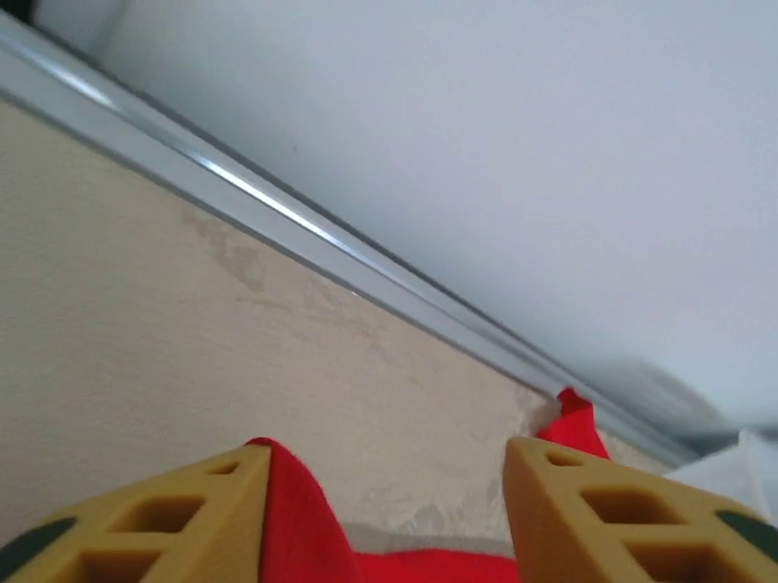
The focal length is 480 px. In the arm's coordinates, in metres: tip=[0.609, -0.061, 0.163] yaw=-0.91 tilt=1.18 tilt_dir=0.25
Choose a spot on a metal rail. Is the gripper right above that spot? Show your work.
Metal rail: at (304, 225)
Going straight down, the gripper lands at: (136, 515)
Error right in the picture ≈ 0.058 m
Error up in the picture ≈ 0.174 m
Picture right, in the arm's axes = (cos(yaw), sin(yaw)) = (cos(-0.91), sin(-0.91)) = (0.614, -0.790)
Picture up, in the arm's axes = (-sin(yaw), cos(yaw)) = (0.790, 0.614)
Move = error right · picture right + error up · picture up = 0.058 · (0.614, -0.790) + 0.174 · (0.790, 0.614) = (0.173, 0.061) m
Target = tip + move = (0.609, -0.061) + (0.173, 0.061) = (0.782, 0.000) m
Length of the move = √(0.173² + 0.061²) = 0.183 m
Lined up (within 0.02 m)? 0.183 ≥ 0.02, so no
